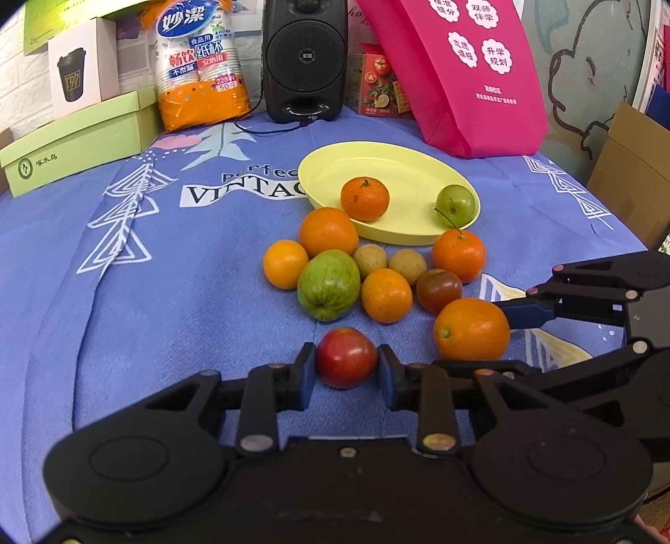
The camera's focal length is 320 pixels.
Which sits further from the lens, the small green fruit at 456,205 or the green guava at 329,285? small green fruit
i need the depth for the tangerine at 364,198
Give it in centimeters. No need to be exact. 26
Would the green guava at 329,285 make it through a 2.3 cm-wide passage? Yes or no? no
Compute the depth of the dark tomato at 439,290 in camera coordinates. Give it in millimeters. 194
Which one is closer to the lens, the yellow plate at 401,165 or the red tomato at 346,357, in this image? red tomato
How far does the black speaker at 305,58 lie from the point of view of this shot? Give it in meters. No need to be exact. 0.39
